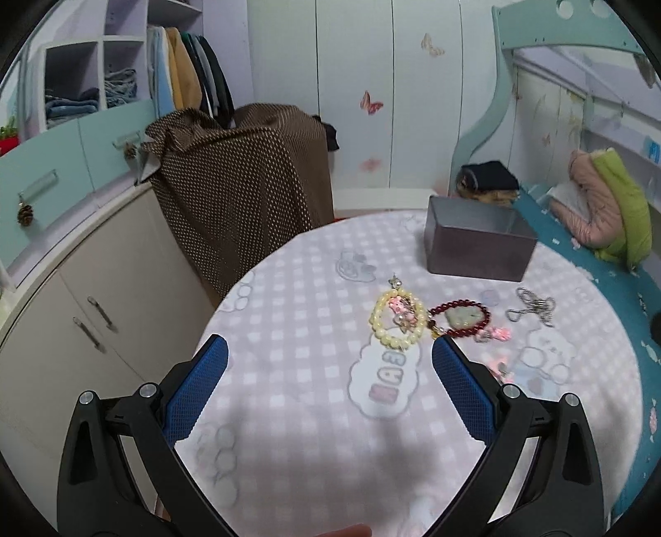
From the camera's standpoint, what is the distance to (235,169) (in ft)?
2.062

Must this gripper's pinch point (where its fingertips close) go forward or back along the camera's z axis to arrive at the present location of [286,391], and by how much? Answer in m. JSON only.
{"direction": "forward", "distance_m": 0.060}

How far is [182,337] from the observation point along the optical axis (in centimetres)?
78.2

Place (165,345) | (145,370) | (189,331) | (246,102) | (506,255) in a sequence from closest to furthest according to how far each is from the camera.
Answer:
(506,255) < (145,370) < (165,345) < (189,331) < (246,102)

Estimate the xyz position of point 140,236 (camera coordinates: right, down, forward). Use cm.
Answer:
(-56.7, -8.6, 59.6)

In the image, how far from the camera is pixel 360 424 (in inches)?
6.49

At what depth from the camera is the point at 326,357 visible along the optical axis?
21.7cm

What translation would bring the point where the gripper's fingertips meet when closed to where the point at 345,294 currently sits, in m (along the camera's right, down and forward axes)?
(0.016, -0.002, 0.152)

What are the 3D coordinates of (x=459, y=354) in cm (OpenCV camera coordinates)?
(5.1, 3.5, 8.8)

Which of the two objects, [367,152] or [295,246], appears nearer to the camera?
[295,246]

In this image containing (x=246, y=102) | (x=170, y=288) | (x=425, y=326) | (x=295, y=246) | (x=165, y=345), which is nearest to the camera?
(x=425, y=326)

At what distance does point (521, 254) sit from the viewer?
249 mm

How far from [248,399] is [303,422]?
0.051 m

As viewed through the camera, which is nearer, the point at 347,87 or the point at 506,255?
the point at 506,255

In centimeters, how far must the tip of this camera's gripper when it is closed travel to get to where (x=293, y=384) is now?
9.8

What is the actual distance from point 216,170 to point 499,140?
4.979ft

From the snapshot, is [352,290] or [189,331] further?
[189,331]

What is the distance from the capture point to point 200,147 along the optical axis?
1.973ft

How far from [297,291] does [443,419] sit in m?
0.203

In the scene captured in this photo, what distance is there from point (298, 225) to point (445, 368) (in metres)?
0.650

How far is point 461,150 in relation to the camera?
3.980 ft

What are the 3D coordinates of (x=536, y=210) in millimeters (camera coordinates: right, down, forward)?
(1170, -315, 1069)

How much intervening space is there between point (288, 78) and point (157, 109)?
28.03 inches

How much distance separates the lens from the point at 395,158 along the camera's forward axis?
130.8 centimetres

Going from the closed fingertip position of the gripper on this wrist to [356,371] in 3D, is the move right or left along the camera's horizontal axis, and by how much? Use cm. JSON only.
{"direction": "right", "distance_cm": 2.2}

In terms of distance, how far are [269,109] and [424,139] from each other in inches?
33.00

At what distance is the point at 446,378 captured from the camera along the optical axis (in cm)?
9.0
